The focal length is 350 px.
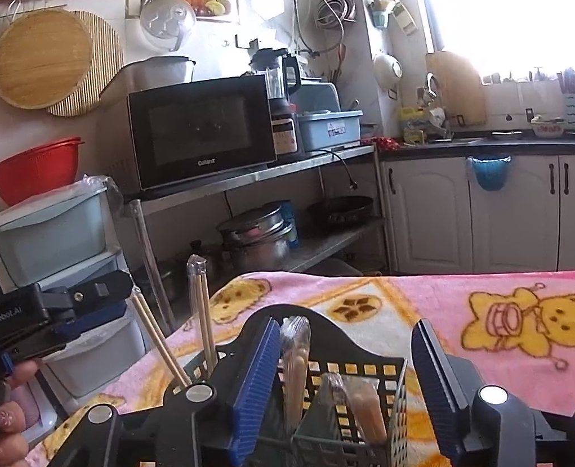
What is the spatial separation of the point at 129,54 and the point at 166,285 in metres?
0.849

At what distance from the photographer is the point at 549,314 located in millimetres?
374

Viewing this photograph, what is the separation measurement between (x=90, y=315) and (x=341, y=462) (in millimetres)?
197

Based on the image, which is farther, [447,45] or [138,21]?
[447,45]

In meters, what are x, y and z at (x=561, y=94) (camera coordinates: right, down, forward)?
(1.417, -0.777, 1.304)

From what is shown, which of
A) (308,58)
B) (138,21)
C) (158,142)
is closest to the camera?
(158,142)

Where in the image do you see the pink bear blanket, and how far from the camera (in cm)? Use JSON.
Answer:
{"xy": [574, 368], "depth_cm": 26.4}

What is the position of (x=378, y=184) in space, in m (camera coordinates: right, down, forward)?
(0.432, -0.237, 1.614)

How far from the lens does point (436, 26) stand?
69.33 inches

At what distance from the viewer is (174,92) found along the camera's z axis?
0.822 metres

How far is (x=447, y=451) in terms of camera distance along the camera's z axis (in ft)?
0.208

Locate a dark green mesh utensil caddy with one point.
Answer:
[343, 441]

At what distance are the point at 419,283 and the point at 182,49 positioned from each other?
1267 millimetres

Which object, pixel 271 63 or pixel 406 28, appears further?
pixel 406 28

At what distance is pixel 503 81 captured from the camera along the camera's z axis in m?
1.534

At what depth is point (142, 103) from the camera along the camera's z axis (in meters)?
0.791

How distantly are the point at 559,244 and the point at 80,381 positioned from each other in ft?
5.760

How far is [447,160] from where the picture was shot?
1.377m

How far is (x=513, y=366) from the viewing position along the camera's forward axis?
311 mm
